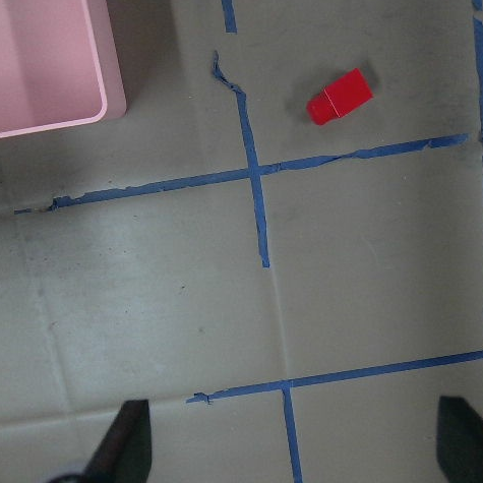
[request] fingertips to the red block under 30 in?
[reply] Yes
